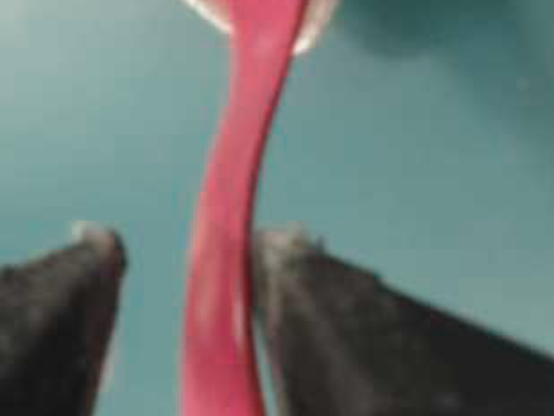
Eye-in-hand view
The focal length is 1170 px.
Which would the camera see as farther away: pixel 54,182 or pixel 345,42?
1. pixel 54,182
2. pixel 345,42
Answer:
1
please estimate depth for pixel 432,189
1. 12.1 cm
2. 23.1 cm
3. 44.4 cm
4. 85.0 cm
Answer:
2
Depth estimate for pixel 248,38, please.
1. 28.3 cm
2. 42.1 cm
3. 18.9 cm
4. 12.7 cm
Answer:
3
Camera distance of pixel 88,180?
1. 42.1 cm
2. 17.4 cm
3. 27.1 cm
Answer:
3
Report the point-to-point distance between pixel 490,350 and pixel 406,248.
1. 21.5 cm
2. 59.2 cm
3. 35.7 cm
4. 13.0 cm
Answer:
4
